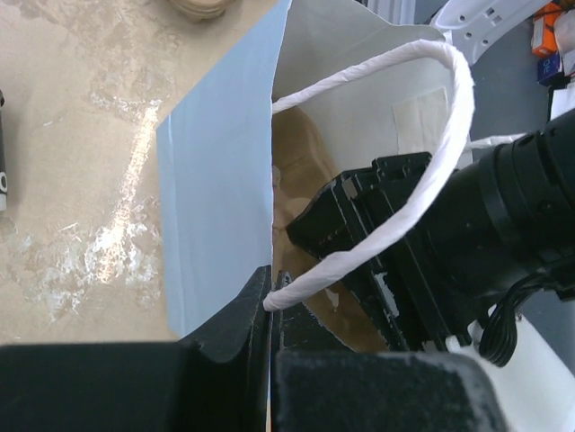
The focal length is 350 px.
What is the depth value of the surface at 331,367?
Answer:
0.032 metres
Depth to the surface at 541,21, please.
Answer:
0.637 metres
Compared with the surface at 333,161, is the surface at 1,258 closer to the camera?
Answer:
no
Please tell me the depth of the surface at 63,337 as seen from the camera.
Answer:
0.349 metres
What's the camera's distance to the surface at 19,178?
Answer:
0.357 metres
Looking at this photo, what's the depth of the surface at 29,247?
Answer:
0.351 metres
